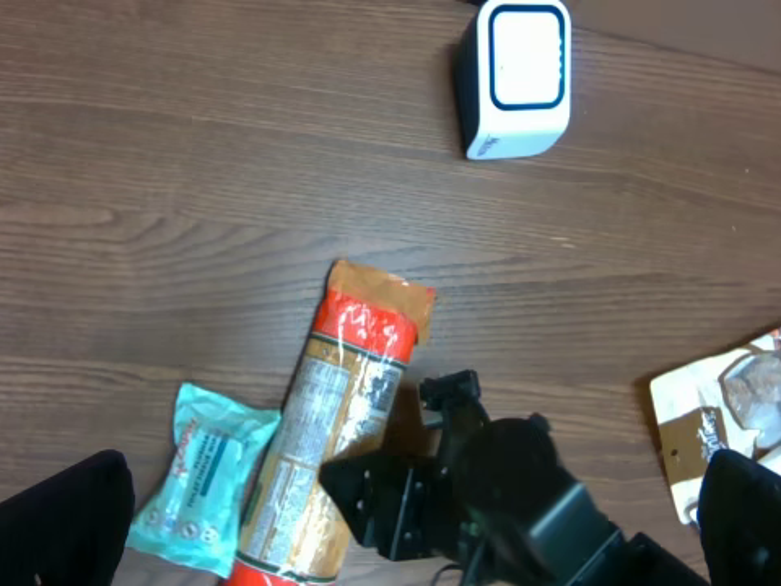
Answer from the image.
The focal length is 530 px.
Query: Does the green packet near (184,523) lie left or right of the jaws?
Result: Left, that's it.
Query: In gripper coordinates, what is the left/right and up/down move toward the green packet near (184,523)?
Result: The gripper should go 0.167 m to the left and 0.260 m down.
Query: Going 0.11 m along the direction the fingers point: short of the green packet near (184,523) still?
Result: Yes
